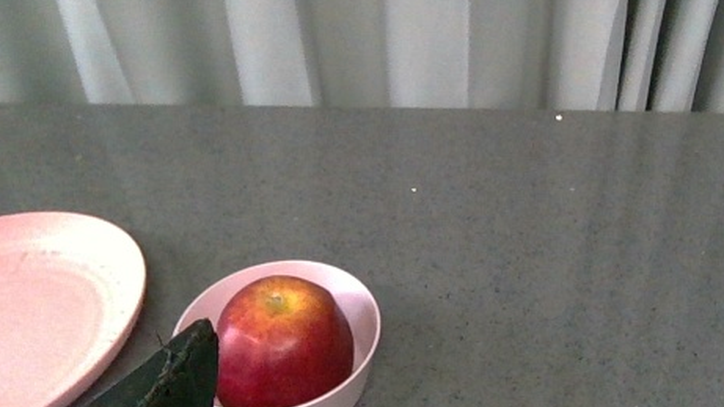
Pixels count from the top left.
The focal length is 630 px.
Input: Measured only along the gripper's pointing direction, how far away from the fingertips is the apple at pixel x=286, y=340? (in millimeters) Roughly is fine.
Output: 168 mm
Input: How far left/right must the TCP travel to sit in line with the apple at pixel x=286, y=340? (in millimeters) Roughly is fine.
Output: Left by 80 mm
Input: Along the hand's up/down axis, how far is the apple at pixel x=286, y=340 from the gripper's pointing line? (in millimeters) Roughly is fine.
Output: Down by 157 mm
